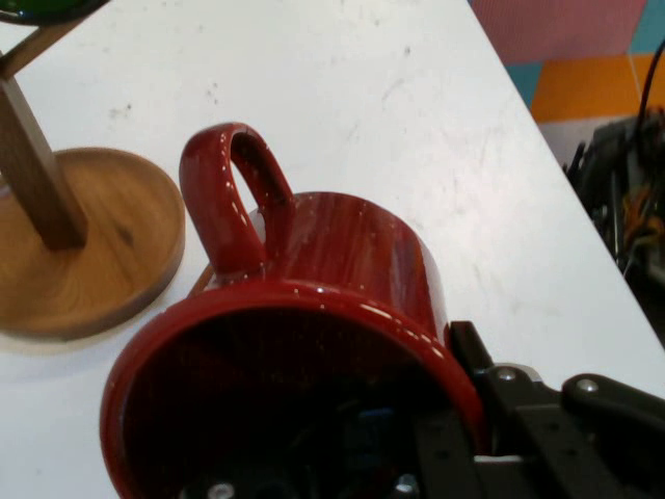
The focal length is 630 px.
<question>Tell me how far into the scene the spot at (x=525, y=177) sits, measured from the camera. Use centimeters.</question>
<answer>Roughly 43.5 centimetres.</answer>
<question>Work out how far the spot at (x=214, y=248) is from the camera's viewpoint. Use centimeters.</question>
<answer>Roughly 13.8 centimetres.</answer>
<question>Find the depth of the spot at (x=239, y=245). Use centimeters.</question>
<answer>Roughly 13.7 centimetres.</answer>
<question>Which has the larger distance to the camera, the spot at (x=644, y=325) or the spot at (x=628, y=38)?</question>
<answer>The spot at (x=628, y=38).</answer>
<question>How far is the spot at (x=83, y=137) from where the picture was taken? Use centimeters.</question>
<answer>Roughly 47.9 centimetres.</answer>
